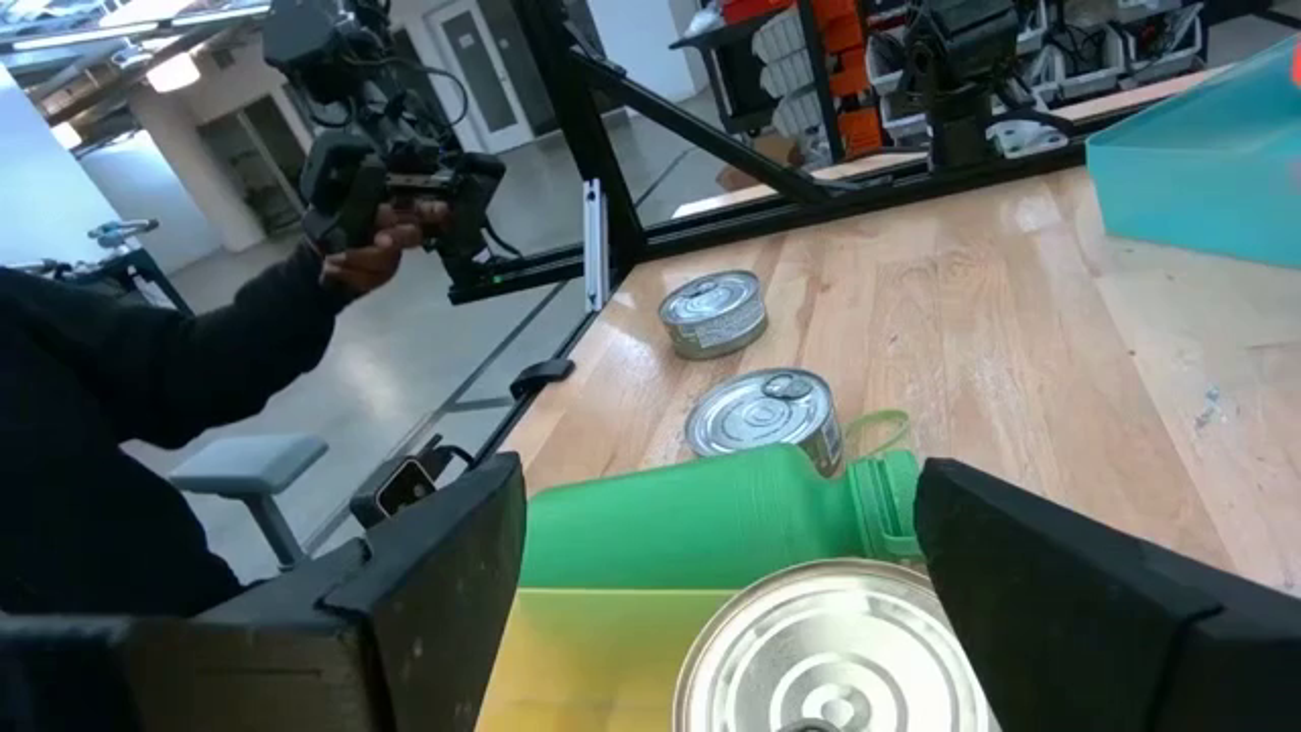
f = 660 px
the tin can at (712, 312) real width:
8 centimetres
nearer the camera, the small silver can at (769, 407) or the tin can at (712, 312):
The small silver can
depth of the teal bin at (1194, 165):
38 centimetres
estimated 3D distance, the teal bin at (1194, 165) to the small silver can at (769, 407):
29 centimetres
